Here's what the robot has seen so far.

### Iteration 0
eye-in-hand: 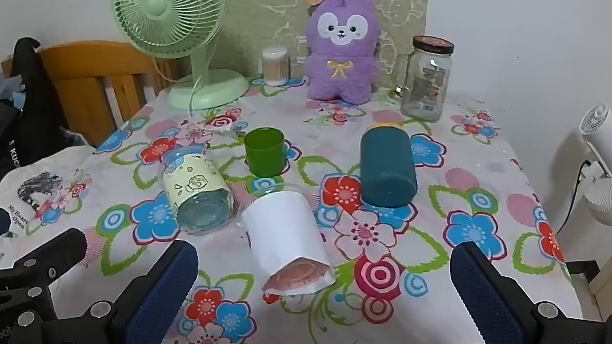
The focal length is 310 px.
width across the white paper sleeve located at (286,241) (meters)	0.06

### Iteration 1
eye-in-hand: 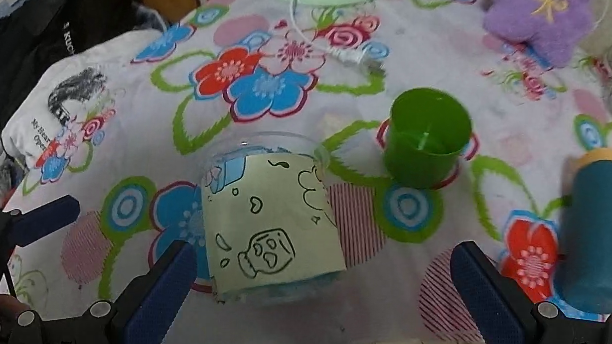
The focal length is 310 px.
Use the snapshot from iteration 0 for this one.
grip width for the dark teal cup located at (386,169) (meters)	0.06

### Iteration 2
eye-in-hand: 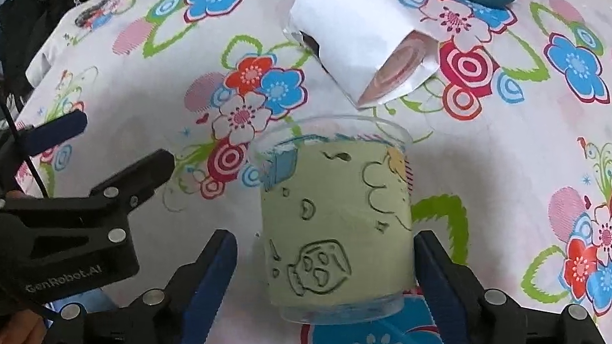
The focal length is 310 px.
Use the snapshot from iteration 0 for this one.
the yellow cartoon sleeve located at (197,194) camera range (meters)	0.28
